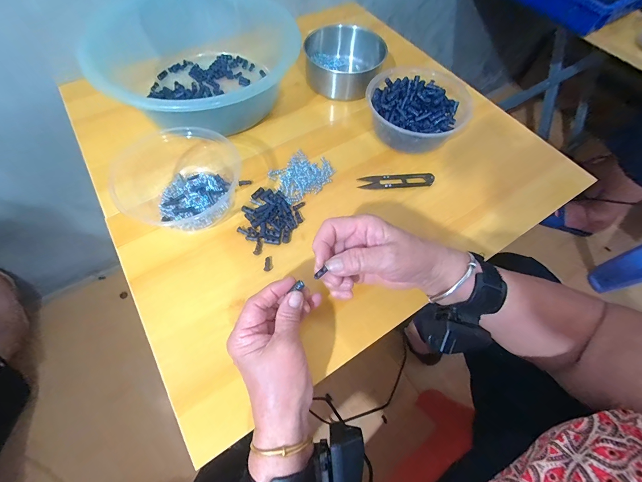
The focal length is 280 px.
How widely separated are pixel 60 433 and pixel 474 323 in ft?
2.89

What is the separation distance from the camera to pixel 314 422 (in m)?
0.65

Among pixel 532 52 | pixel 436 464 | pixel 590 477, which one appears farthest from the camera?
pixel 532 52

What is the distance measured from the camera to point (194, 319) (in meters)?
0.29

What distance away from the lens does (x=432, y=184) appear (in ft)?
1.23

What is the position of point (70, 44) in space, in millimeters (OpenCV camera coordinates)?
(-373, -294, 424)

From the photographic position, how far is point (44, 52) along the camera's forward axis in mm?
421

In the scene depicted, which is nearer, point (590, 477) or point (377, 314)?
point (590, 477)

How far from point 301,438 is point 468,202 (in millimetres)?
325

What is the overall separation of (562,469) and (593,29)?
67.8 centimetres

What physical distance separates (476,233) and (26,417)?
968mm

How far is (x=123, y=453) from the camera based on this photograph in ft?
2.09

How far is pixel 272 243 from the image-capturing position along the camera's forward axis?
13.13 inches

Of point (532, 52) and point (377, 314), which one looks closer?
point (377, 314)

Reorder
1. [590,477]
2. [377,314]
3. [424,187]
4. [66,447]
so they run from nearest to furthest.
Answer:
1. [590,477]
2. [377,314]
3. [424,187]
4. [66,447]

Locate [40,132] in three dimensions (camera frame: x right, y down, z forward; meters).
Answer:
(-0.485, -0.187, 0.492)

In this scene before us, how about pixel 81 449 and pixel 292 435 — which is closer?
pixel 292 435

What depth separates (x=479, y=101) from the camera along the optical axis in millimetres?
442

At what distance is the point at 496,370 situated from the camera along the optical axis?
38.5cm

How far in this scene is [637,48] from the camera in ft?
1.56

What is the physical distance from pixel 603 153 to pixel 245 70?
3.529ft

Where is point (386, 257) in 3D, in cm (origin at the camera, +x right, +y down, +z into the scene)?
(5.2, 1.3, 22.8)

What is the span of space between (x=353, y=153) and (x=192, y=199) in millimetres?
225
